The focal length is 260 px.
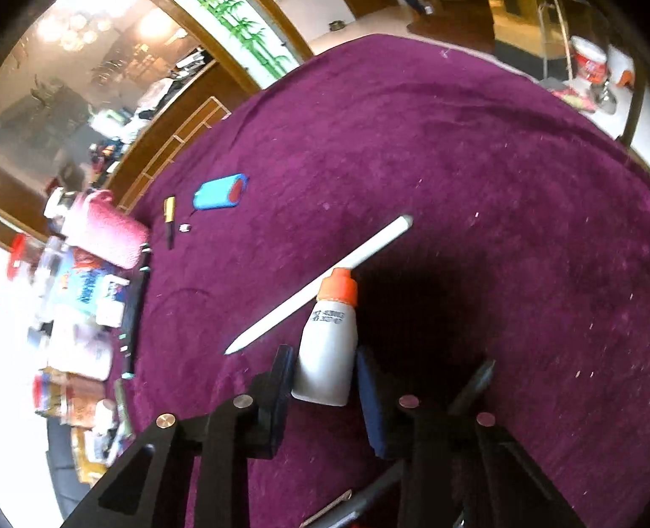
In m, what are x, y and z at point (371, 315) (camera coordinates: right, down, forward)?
(0.025, 0.027, 0.133)

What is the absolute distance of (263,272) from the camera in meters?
0.185

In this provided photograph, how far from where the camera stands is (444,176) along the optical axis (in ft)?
0.481

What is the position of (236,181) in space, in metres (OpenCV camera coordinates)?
(-0.086, -0.082, 0.235)

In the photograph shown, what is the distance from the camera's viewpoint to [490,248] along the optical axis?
0.116m

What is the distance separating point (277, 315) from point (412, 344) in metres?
0.085

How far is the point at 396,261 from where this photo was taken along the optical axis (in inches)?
5.50

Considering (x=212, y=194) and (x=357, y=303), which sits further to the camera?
(x=212, y=194)

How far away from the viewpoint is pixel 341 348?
0.109 m

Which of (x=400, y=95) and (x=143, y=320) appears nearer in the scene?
(x=400, y=95)

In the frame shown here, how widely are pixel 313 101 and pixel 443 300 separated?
0.270 metres

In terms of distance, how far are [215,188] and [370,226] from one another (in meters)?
0.178

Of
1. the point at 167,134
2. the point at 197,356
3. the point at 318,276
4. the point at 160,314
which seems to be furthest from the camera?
the point at 167,134

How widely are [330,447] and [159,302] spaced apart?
241mm

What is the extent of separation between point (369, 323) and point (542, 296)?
9.3 cm

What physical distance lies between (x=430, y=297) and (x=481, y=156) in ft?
0.338

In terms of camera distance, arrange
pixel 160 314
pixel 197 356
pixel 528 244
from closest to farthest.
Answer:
pixel 528 244
pixel 197 356
pixel 160 314

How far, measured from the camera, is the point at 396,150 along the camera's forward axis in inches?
6.86

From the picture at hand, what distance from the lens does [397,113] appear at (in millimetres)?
191

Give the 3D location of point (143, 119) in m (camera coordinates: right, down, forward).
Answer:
(-0.670, -0.560, 0.680)

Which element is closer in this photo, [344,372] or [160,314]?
[344,372]

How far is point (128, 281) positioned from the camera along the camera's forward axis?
315 mm

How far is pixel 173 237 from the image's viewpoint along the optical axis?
29.1 cm
